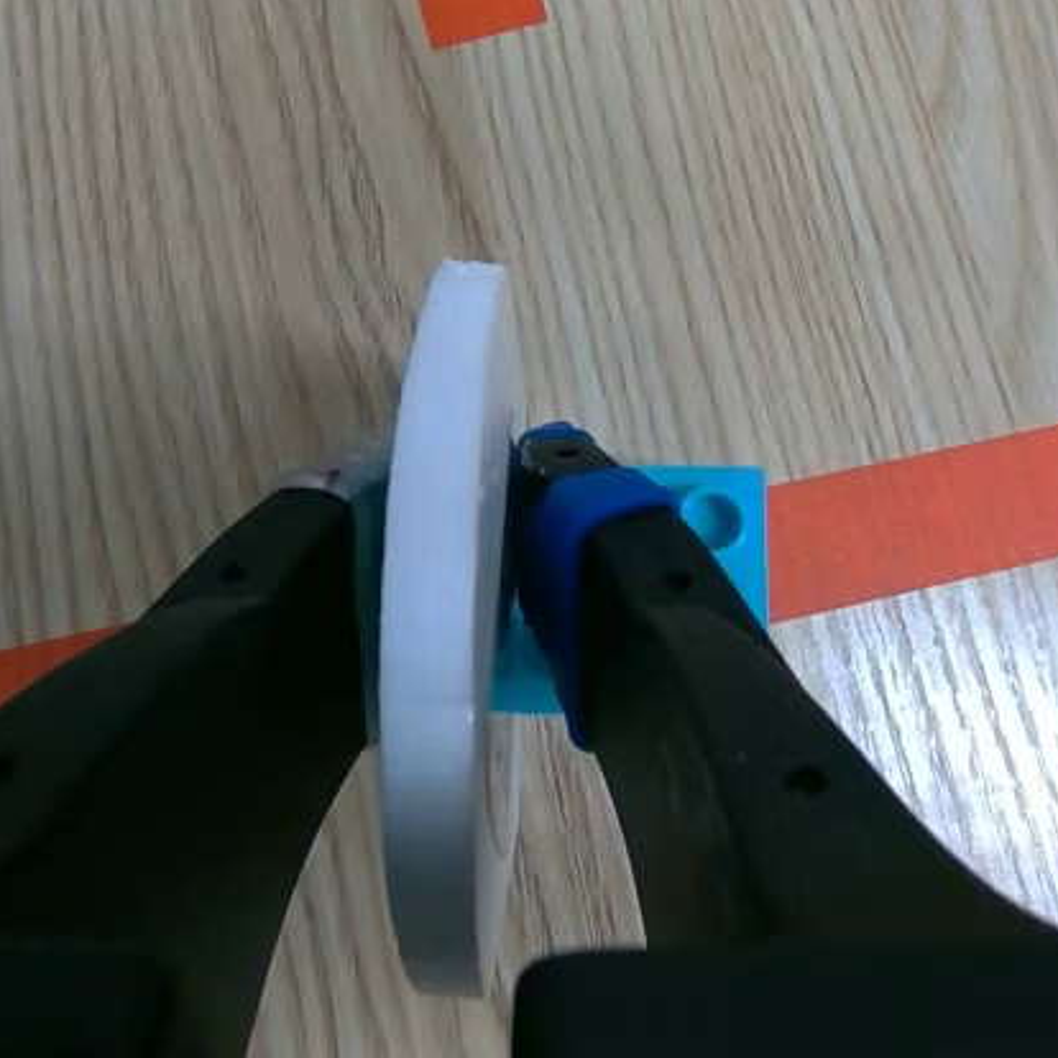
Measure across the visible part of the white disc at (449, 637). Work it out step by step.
Real span ≈ 6.5 cm
Edges: (445, 992), (454, 264)
Span in pixels = sqrt((454 - 445)^2 + (992 - 264)^2) = 728 px
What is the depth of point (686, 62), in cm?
16.6
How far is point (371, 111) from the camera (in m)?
0.162
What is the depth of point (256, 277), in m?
0.155
